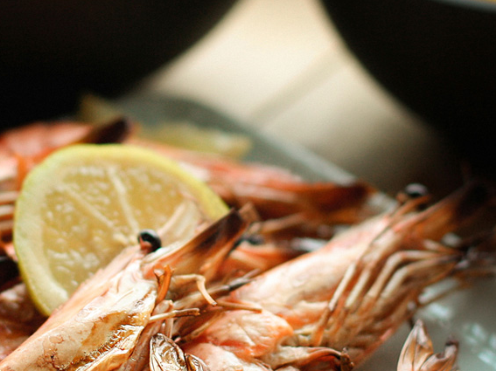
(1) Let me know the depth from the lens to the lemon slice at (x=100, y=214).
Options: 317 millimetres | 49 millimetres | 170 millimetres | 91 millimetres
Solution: 317 millimetres
